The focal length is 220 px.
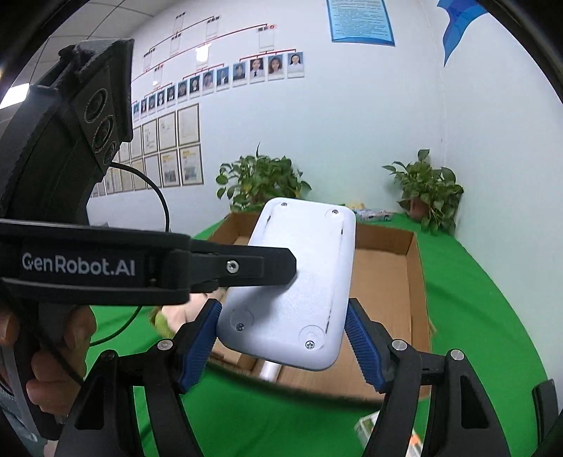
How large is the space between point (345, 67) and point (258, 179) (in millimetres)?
904

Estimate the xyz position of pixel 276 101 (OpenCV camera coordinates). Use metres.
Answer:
(-0.025, -0.914, 1.187)

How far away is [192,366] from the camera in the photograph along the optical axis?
0.070 m

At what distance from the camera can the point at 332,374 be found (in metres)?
0.283

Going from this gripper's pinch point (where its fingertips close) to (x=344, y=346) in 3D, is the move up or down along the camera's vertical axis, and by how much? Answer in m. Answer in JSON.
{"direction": "down", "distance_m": 0.135}

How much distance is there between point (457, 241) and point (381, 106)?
0.847 m

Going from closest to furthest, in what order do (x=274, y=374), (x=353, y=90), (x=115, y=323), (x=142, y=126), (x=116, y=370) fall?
1. (x=116, y=370)
2. (x=274, y=374)
3. (x=115, y=323)
4. (x=353, y=90)
5. (x=142, y=126)

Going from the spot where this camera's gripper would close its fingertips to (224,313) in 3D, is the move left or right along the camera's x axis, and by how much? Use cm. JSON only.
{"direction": "left", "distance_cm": 3.1}

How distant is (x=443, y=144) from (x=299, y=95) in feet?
3.073

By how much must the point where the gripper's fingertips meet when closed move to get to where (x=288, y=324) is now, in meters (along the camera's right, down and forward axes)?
(0.003, 0.006, -0.023)

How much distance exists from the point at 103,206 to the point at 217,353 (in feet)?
10.842

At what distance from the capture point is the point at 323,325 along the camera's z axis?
4.11 inches

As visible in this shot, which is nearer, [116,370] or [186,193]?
[116,370]

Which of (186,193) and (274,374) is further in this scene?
(186,193)

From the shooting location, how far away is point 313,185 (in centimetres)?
132.2

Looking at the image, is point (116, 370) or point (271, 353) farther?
point (271, 353)

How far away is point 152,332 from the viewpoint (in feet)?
1.235

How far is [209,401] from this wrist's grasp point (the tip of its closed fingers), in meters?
0.266

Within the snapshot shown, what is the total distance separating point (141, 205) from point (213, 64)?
1594 millimetres

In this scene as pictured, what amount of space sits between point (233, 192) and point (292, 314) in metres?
1.210

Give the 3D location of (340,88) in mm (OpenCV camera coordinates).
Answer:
(357, -928, 1017)

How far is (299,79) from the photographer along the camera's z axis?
1.076 m

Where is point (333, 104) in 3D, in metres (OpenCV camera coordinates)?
(0.319, -0.831, 1.076)

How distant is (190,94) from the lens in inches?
53.26

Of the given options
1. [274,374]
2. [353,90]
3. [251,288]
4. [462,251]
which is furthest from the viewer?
[353,90]

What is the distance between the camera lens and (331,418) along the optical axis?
22.7 centimetres

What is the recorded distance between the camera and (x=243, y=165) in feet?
4.066
